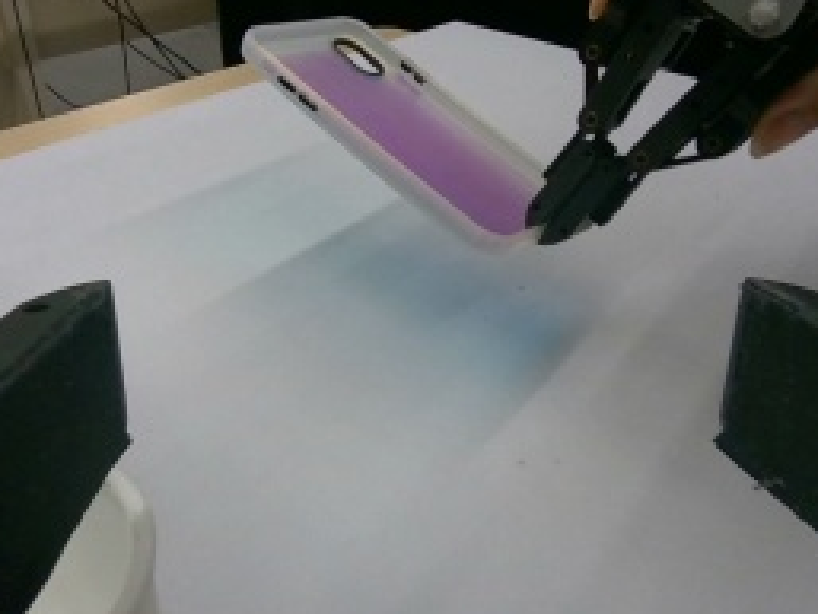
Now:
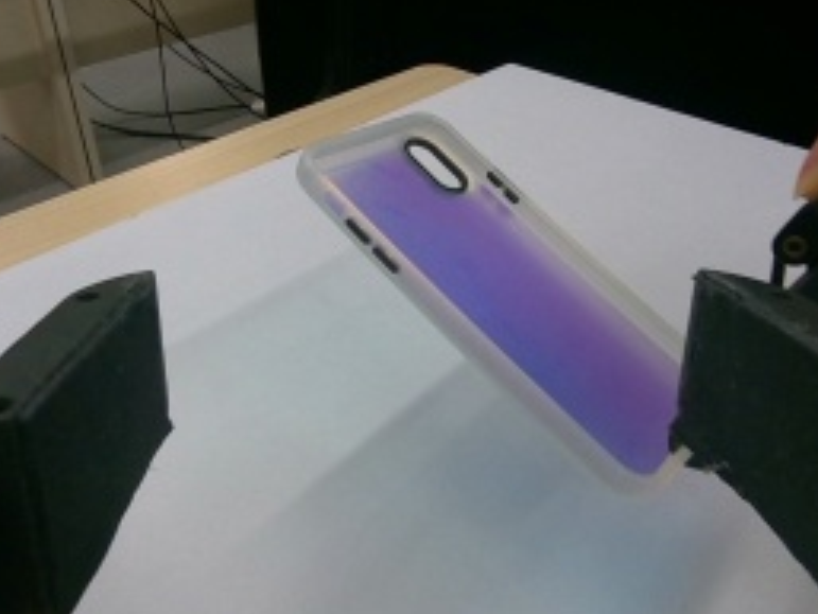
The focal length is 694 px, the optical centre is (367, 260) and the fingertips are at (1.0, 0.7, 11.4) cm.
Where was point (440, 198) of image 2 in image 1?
[360, 78]
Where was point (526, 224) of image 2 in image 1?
[430, 99]
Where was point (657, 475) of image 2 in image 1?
[514, 237]
